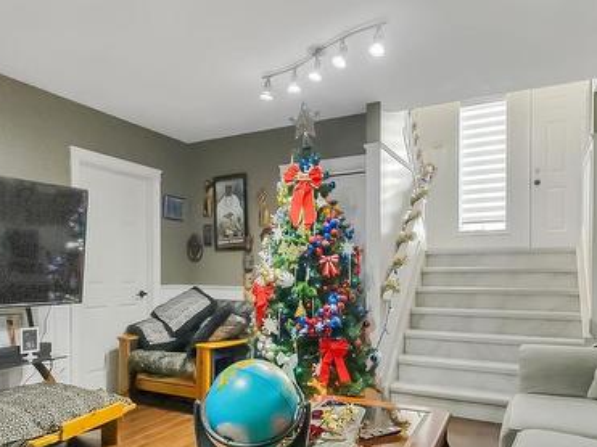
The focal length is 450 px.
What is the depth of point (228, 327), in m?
3.685
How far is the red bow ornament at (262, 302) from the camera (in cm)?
269.3
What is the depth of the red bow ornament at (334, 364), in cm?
252.5
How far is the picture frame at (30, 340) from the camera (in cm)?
303.3
